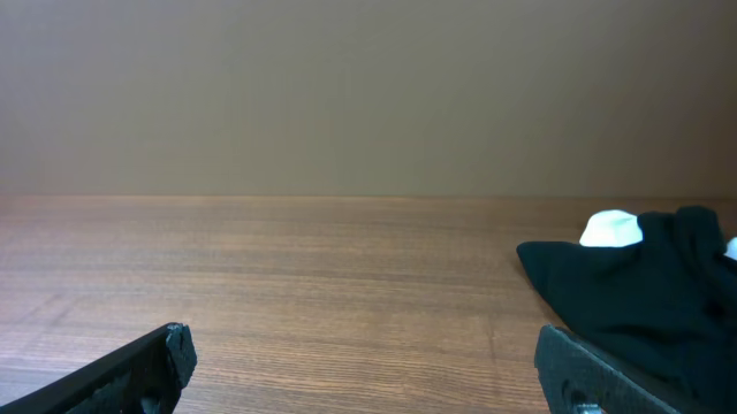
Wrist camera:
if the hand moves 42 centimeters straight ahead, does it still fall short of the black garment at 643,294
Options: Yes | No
No
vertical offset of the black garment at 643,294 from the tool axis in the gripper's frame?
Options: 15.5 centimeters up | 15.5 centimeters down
15.5 centimeters down
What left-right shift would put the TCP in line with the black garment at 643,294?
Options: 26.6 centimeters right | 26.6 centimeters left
26.6 centimeters right
